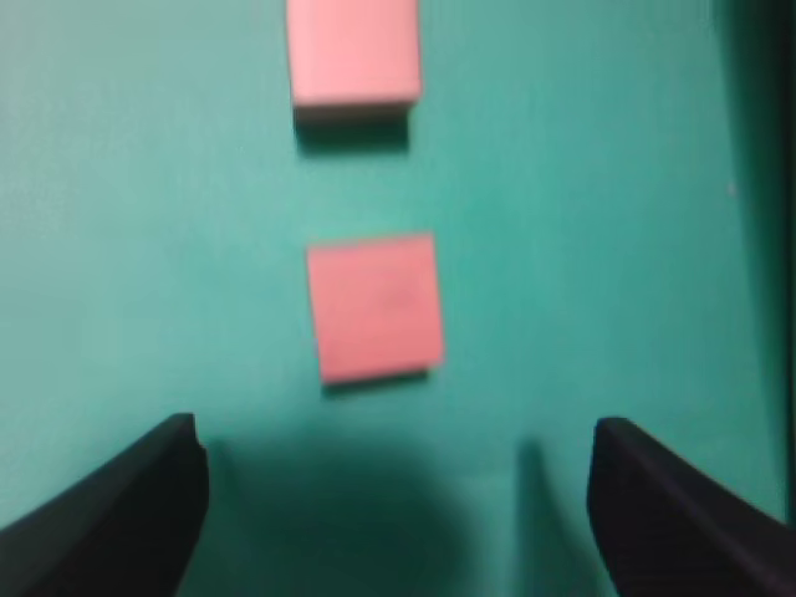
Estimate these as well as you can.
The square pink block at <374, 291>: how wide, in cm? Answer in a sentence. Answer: In reality, the square pink block at <374, 291> is 3.0 cm wide.
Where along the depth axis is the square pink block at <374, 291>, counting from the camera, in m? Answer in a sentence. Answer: Measured from the camera, the square pink block at <374, 291> is 0.146 m away.
